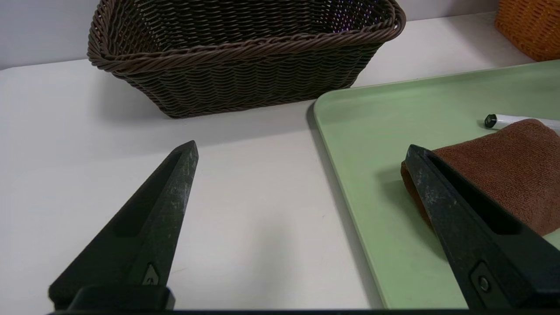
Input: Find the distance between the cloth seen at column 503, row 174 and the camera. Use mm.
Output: 201 mm.
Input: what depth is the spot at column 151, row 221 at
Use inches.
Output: 3.0 in.
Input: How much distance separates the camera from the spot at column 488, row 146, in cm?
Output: 21.9 cm.
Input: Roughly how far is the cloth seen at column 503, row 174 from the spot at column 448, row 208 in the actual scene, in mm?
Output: 155 mm.
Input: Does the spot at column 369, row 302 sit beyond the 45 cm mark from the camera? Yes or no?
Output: No.
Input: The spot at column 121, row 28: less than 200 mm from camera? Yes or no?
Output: No.
